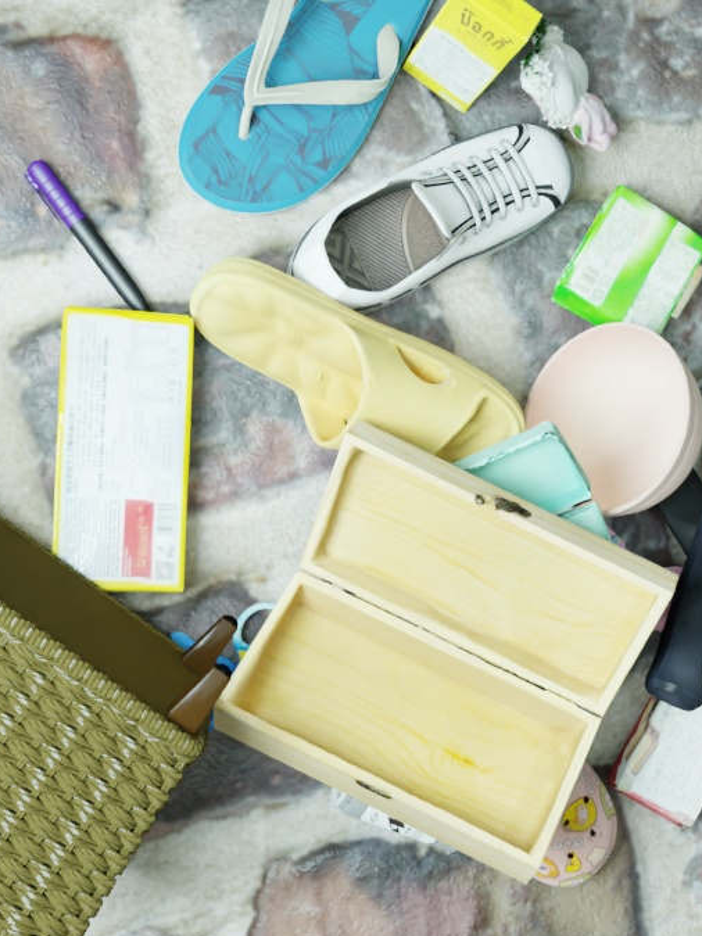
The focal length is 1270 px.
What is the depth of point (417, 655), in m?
0.840
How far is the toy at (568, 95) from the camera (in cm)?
101.5
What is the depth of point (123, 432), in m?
0.894
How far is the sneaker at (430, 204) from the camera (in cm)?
96.0
